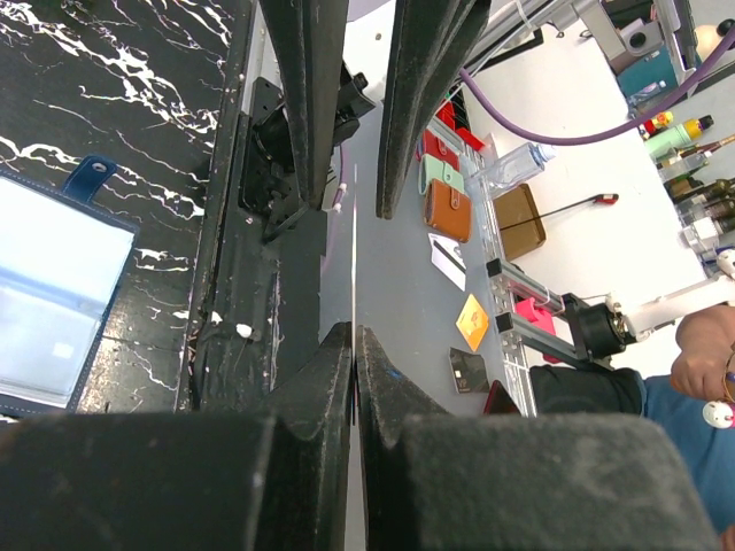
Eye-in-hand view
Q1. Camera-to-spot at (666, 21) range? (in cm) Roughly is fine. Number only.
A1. 63

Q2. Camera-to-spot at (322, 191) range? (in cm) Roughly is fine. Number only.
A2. 14

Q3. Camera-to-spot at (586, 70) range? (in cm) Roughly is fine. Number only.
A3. 261

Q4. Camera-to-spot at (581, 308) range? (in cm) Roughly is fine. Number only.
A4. 97

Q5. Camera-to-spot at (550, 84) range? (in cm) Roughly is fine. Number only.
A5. 273

